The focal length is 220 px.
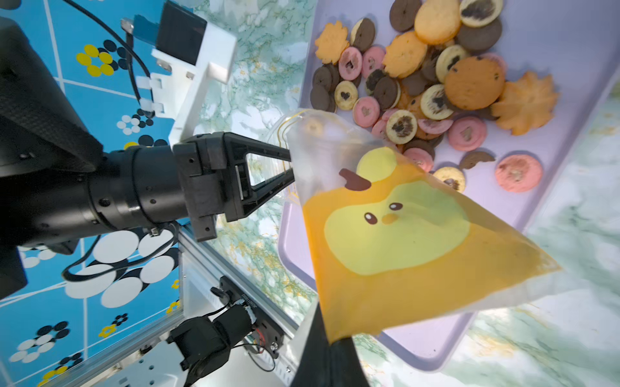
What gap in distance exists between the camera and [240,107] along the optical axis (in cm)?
38.4

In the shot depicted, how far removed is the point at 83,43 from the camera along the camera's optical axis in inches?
14.31

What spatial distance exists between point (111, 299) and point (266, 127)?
575 mm

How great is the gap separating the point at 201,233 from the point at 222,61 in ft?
0.387

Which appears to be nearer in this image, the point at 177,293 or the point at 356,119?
the point at 356,119

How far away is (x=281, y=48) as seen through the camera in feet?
1.036

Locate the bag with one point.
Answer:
(396, 234)

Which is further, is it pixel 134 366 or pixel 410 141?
pixel 134 366

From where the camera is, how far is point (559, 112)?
17.1 cm

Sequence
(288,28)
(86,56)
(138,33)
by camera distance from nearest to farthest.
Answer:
(138,33)
(288,28)
(86,56)

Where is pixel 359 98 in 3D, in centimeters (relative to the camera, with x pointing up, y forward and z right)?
(10.1, 25.7, 4.4)

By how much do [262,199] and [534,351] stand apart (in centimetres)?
28.9

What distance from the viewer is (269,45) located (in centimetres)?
32.7

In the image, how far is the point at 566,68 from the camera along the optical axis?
0.543ft

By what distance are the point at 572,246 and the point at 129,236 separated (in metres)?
0.742

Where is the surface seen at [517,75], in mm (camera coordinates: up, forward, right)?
(89, 181, 164)

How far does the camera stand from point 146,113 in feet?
1.497

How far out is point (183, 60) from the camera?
0.492 ft
